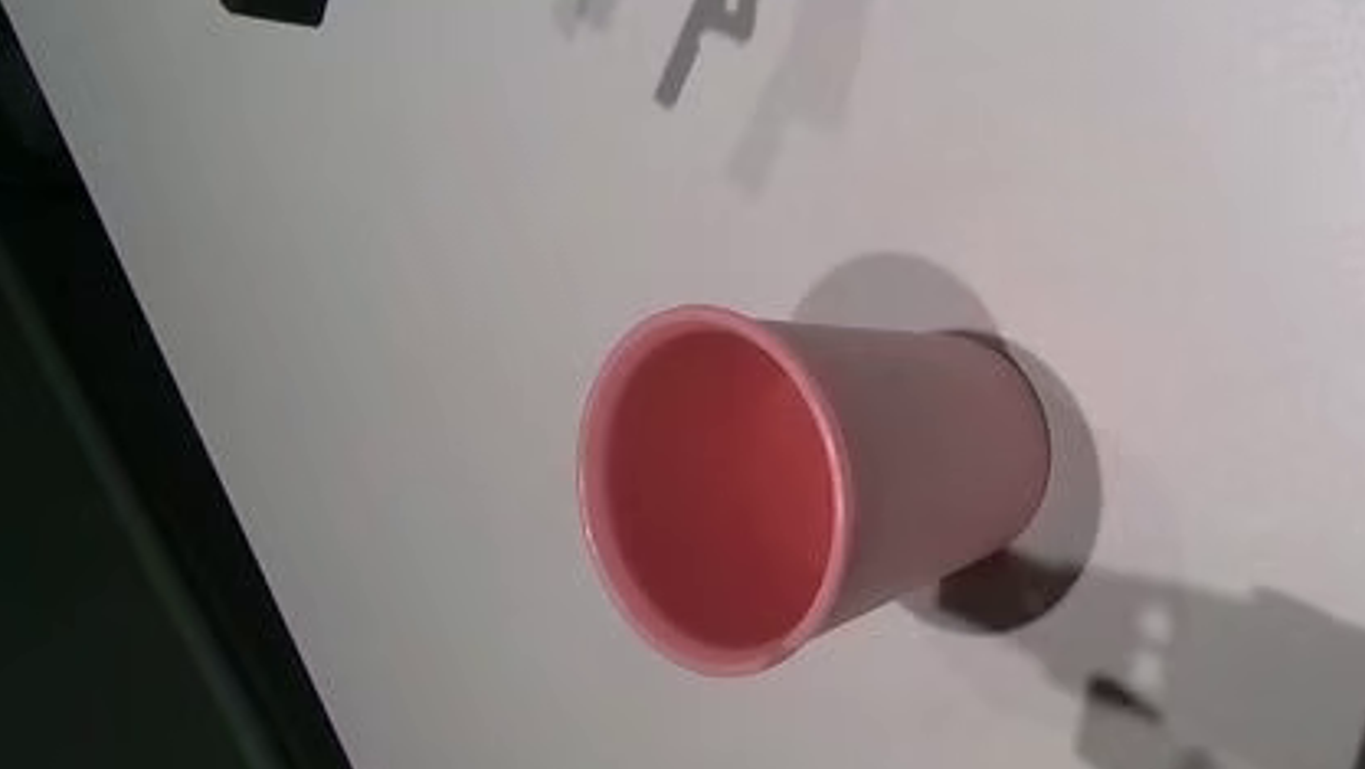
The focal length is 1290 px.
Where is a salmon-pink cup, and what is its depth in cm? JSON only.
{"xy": [783, 479], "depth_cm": 28.4}
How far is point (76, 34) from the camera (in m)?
0.579
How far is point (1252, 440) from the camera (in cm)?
24.7
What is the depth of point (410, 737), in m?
0.458
